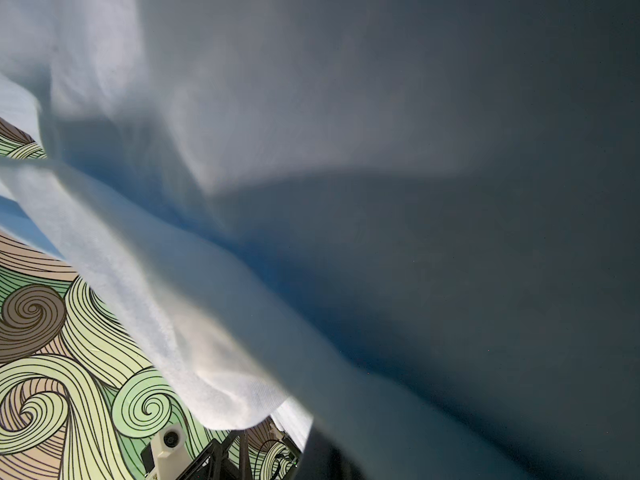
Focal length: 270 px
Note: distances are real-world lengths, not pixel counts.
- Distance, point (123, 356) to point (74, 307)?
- 157 mm
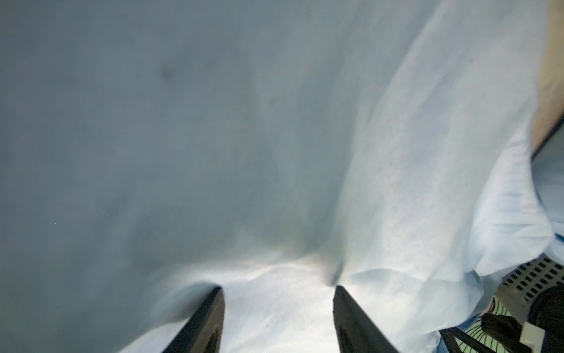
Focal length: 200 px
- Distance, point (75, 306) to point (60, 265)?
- 19 mm
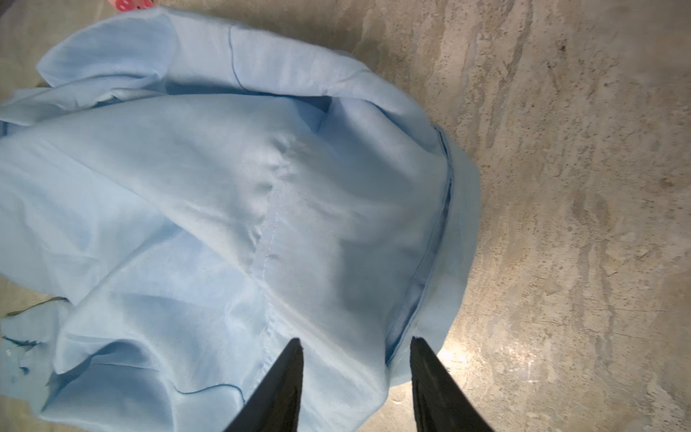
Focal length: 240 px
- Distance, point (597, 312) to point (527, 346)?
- 45 mm
